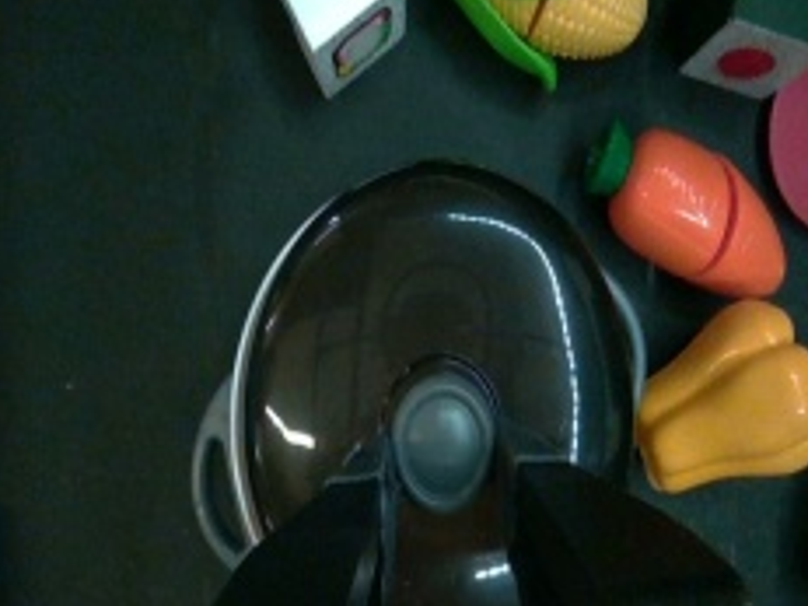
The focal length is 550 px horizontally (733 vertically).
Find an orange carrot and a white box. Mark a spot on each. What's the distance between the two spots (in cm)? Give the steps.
Orange carrot: at (697, 215), depth ~ 20.5 cm
White box: at (323, 5), depth ~ 19.7 cm
Difference across the image ~ 14.9 cm
Depth difference = 20.5 - 19.7 = 0.8 cm
Distance = sqrt(difference across the image**2 + depth difference**2) = sqrt(14.9**2 + 0.8**2) = 14.9 cm
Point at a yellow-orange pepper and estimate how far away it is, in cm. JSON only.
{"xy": [732, 390], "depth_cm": 19.3}
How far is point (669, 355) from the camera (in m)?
0.241
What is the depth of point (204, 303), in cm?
23.6
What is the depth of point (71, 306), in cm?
23.2
